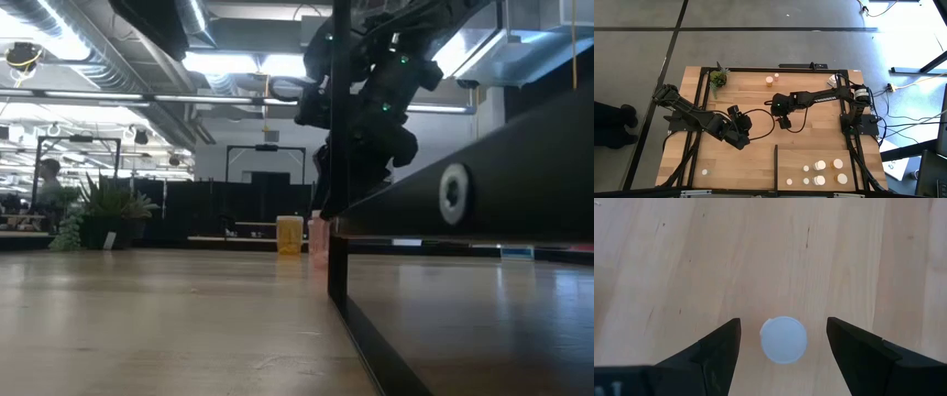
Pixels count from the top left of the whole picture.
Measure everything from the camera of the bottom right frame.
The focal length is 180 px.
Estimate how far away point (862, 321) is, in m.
0.166
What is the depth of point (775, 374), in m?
0.156
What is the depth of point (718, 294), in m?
0.164
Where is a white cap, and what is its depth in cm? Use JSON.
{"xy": [783, 339], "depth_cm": 10.1}
